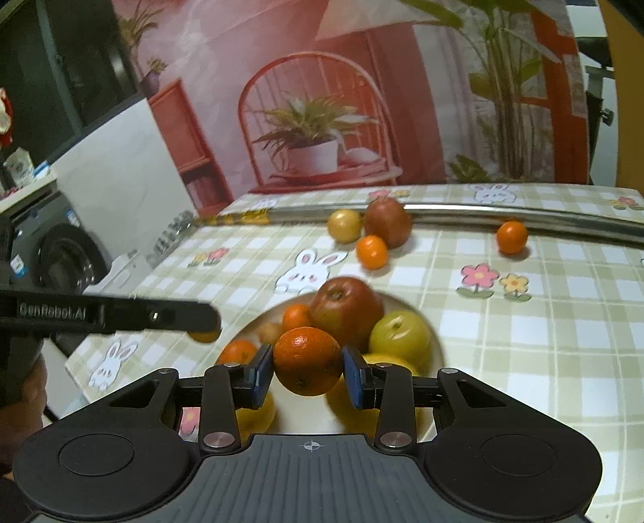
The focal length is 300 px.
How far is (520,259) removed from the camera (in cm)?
27.2

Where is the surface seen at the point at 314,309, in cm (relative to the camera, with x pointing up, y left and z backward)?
(-2.2, -0.5, -24.1)

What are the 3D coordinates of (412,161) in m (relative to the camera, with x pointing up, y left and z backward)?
(0.295, -0.256, -0.666)

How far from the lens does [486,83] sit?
1.513ft

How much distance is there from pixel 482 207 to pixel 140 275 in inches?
53.15

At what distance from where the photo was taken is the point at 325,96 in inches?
24.89

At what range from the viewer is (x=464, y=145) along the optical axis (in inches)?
22.88

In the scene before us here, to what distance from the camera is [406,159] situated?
0.669 metres

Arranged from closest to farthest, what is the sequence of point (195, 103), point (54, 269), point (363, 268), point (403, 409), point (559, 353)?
point (403, 409)
point (559, 353)
point (363, 268)
point (195, 103)
point (54, 269)

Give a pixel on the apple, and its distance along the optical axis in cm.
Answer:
[346, 308], 22.8 cm

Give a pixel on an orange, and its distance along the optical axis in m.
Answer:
(308, 360), 0.117 m

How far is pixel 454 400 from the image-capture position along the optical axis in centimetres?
7.0

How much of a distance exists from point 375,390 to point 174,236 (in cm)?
70.5

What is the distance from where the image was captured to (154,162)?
1244mm

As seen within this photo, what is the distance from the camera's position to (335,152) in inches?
28.58

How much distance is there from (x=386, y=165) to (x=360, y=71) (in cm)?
24.9

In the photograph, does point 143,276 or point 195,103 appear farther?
point 143,276

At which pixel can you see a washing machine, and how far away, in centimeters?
(64,258), 119.9 centimeters

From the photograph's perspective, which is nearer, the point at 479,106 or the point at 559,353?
the point at 559,353

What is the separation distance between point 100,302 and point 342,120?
71.3cm
